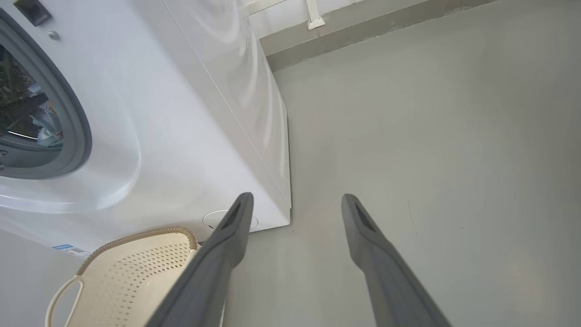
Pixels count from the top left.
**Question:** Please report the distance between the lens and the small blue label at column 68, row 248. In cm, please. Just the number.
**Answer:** 49.2

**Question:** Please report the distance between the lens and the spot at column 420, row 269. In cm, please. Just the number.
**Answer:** 32.6

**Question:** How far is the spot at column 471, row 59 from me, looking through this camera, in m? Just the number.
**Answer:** 0.572

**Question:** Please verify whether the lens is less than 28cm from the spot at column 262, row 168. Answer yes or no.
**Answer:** no

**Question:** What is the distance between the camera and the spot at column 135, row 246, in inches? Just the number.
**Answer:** 16.6

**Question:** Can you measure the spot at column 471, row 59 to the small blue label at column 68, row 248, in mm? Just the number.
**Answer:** 1114

